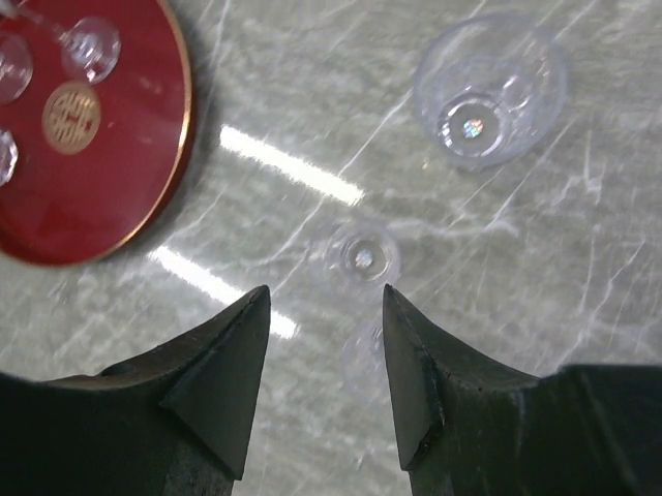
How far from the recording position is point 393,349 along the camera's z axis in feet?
0.390

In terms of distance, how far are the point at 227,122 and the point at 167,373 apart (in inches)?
13.06

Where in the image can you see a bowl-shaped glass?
(491, 88)

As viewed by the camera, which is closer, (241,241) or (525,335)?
(525,335)

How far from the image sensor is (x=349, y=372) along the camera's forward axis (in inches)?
13.44

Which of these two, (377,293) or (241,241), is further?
(241,241)

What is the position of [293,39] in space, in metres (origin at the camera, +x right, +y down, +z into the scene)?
(-0.040, -0.179, 0.352)

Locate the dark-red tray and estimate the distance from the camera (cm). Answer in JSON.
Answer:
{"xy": [113, 176], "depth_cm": 39.2}

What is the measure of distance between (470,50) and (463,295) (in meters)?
0.192

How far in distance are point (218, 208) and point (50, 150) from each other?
0.200 m

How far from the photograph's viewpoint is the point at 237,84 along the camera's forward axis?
0.364m

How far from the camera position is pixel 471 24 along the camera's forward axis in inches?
12.46

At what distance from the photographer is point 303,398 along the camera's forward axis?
35.1 cm

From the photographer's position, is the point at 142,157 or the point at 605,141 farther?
the point at 142,157

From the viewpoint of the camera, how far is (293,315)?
353 millimetres

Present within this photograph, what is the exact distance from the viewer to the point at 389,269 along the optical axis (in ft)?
1.090

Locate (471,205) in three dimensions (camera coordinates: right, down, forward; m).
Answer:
(0.103, -0.032, 0.318)

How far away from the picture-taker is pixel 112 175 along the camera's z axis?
0.392 metres

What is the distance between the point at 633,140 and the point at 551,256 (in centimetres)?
10.1

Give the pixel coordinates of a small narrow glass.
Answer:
[360,256]
